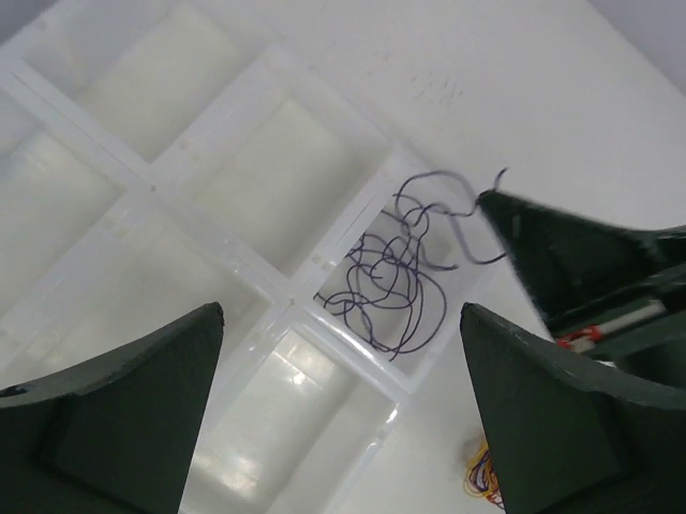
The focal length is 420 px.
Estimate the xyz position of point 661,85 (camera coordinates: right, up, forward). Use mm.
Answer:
(410, 233, 529)

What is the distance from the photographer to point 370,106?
416 mm

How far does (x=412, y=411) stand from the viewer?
0.409m

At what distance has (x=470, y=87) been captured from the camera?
45.0 centimetres

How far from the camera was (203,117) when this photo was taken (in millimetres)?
297

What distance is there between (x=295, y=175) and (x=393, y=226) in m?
0.106

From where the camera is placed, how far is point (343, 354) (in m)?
0.311

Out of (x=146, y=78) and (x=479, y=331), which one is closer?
(x=479, y=331)

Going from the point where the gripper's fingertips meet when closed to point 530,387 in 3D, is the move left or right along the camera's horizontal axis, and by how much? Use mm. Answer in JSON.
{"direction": "right", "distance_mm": 44}

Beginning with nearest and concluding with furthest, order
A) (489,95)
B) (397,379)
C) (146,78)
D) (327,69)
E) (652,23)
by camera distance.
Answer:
(397,379) → (146,78) → (327,69) → (489,95) → (652,23)

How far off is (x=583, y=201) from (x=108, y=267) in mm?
487

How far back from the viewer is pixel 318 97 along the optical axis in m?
0.370

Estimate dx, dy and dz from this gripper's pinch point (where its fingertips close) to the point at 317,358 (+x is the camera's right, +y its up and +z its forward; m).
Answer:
(-0.020, -0.066, 0.235)

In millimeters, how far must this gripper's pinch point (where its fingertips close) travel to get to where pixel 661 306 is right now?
150

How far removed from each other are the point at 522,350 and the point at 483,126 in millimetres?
408

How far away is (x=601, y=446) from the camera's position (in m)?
0.068

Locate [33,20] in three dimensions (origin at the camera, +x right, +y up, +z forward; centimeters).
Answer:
(-20.2, 16.2, 27.5)

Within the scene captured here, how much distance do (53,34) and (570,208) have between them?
0.505m

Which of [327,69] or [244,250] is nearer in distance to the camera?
[244,250]

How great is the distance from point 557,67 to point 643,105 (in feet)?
0.439

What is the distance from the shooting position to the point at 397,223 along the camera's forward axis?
1.355 feet

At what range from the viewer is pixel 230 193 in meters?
0.373

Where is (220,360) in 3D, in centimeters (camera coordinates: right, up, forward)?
(-8.6, -6.6, 29.8)

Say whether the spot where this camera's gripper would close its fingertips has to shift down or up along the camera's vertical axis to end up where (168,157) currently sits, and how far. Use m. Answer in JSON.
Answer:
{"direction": "up", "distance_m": 0.092}

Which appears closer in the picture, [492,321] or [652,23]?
[492,321]

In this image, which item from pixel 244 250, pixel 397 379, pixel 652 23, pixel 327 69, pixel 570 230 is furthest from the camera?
pixel 652 23

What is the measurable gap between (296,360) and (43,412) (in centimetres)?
32.3
